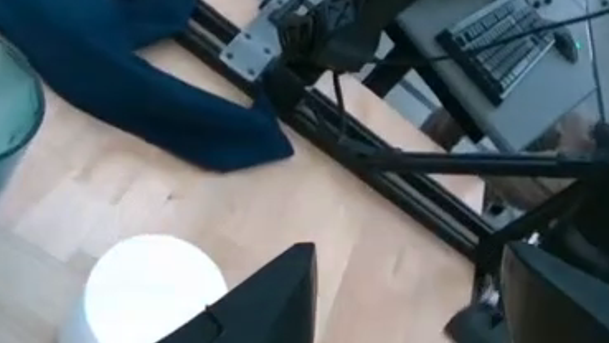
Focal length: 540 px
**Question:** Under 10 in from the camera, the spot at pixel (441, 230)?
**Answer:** Nope.

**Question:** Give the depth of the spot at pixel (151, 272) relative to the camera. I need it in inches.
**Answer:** 13.3 in, roughly.

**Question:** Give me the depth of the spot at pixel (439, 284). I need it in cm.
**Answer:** About 67.6 cm from the camera.

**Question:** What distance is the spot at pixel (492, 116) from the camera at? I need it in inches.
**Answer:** 33.8 in.

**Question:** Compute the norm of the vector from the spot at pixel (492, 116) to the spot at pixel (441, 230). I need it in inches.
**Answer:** They're about 9.9 in apart.

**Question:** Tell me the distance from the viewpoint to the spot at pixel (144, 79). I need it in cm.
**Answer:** Depth: 53.5 cm.

